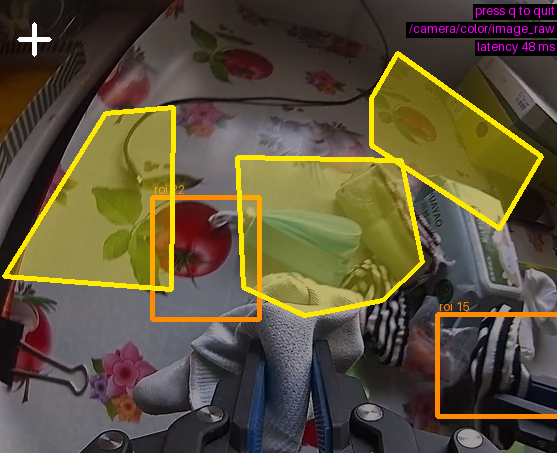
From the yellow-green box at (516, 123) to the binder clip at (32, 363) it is 57.8 cm.
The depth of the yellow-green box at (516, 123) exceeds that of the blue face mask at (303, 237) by 8.9 cm.
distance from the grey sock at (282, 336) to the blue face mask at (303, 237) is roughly 15.0 cm
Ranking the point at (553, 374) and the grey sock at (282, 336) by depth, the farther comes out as the point at (553, 374).
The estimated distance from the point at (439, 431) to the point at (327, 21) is 56.2 cm.
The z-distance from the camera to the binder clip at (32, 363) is 17.5 cm.
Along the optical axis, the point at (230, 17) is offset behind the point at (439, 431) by 18.5 cm.
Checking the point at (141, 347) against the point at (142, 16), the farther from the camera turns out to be the point at (142, 16).
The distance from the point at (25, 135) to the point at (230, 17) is 32.0 cm.
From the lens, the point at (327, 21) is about 44.8 cm away.
